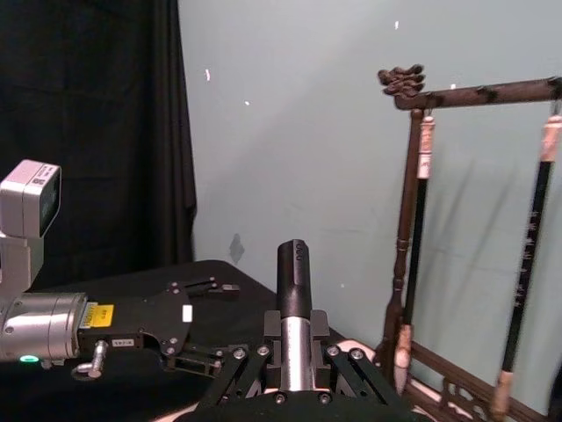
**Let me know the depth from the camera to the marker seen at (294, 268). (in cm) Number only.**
17.1

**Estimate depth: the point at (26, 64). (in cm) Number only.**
69.4

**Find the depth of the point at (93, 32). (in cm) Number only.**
76.2

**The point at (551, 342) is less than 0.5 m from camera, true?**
Yes

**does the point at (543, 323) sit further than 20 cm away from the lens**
Yes

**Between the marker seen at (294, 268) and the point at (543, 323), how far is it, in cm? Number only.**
29.6

